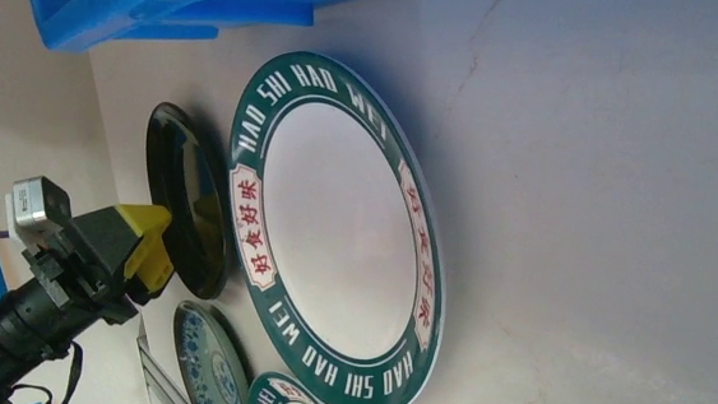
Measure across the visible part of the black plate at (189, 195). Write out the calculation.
Real size ≈ 14.6 cm
Edges: (173, 105), (203, 299)
Size in pixels = √((203 − 173)² + (299 − 105)²) = 196 px
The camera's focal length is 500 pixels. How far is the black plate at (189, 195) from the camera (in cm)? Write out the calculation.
Distance = focal length × real size / size in pixels = 500 × 14.6 / 196 = 37.2 cm
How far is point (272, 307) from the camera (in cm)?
30.7
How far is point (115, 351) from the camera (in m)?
0.68
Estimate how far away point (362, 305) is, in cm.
24.8
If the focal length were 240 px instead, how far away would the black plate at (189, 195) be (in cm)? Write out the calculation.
Distance = focal length × real size / size in pixels = 240 × 14.6 / 196 = 17.9 cm
